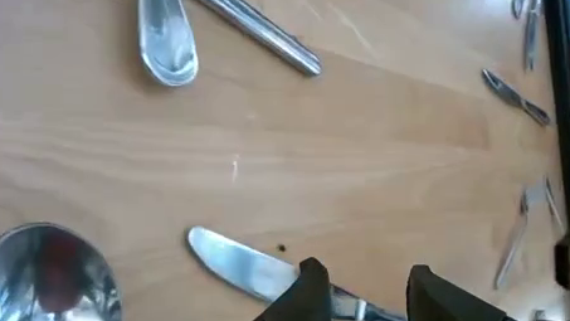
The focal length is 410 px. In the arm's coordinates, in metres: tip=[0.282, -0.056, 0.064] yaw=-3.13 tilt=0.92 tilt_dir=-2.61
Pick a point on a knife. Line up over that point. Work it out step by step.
Knife: at (252, 267)
Going straight down, the gripper lands at: (200, 269)
Gap right in the image ≈ 0.025 m
Gap up in the image ≈ 0.000 m
Image right, in the arm's axes = (cos(yaw), sin(yaw)) = (cos(-3.13), sin(-3.13)) = (-1.000, -0.012)
Image up, in the arm's axes = (-sin(yaw), cos(yaw)) = (0.012, -1.000)
Move = gap right × image right + gap up × image up = 0.025 × (-1.000, -0.012) + 0.000 × (0.012, -1.000) = (-0.025, 0.000) m
Target = tip + move = (0.282, -0.056) + (-0.025, 0.000) = (0.257, -0.056) m
Length of the move = √((-0.025)² + 0.000²) = 0.025 m
Lined up to begin with (within 0.02 m)? 0.025 ≥ 0.02, so no
